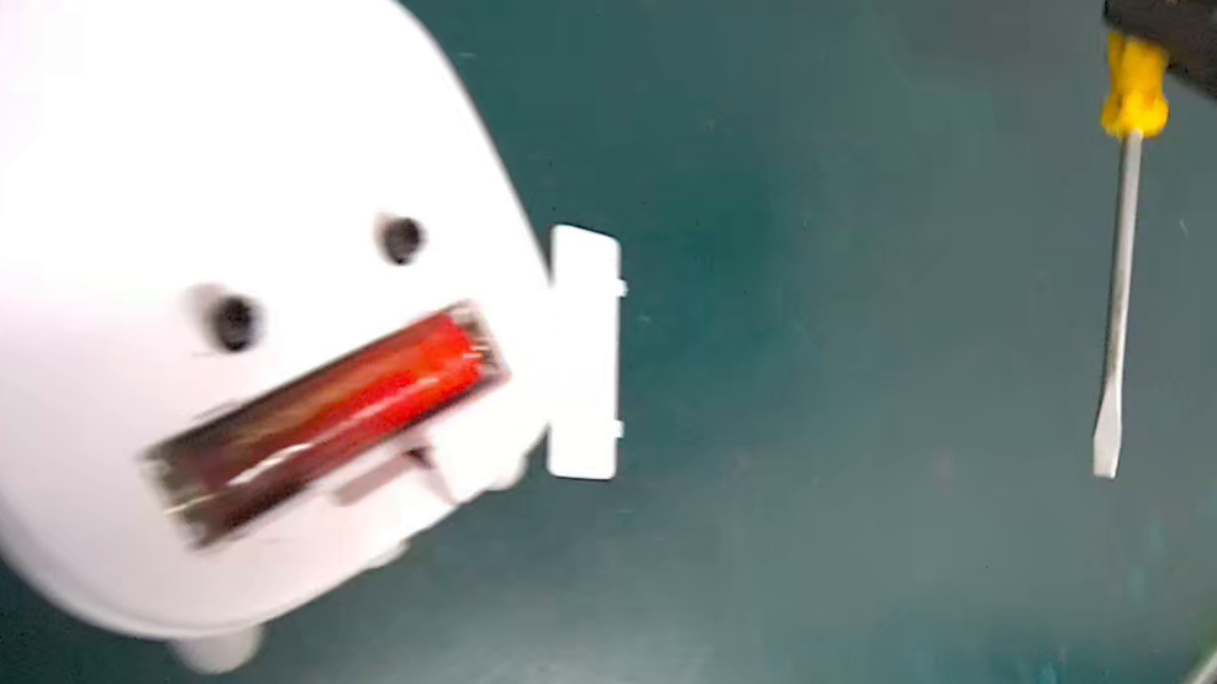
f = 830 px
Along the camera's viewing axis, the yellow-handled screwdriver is 236 mm out.
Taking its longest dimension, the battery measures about 53 mm.
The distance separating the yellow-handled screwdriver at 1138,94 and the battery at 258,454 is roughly 241 mm.
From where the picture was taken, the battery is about 121 mm away.
